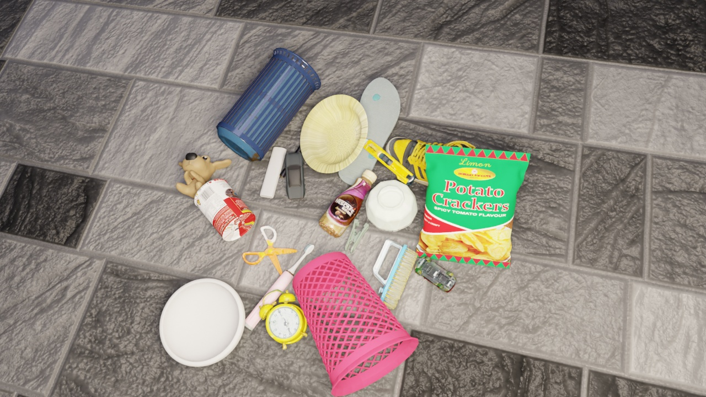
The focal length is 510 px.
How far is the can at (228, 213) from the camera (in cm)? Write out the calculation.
Edges: (203, 185), (245, 234)
Actual size parallel to the image plane ~ 14.5 cm
Size in pixels = sqrt((245 - 203)**2 + (234 - 185)**2) = 65 px
Depth = focal length * actual size / size in pixels = 510 * 14.5 / 65 = 113.8 cm
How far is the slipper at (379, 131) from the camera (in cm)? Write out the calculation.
Edges: (383, 77), (351, 184)
Actual size parallel to the image plane ~ 26.5 cm
Size in pixels = sqrt((383 - 351)**2 + (184 - 77)**2) = 112 px
Depth = focal length * actual size / size in pixels = 510 * 26.5 / 112 = 120.7 cm
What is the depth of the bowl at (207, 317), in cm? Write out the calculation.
Edges: (202, 278), (202, 366)
Actual size parallel to the image plane ~ 18.3 cm
Size in pixels = 366 - 278 = 88 px
Depth = focal length * actual size / size in pixels = 510 * 18.3 / 88 = 106.1 cm
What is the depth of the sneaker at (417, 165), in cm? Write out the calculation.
Edges: (387, 142), (474, 148)
Actual size parallel to the image plane ~ 19.2 cm
Size in pixels = sqrt((474 - 387)**2 + (148 - 142)**2) = 87 px
Depth = focal length * actual size / size in pixels = 510 * 19.2 / 87 = 112.6 cm
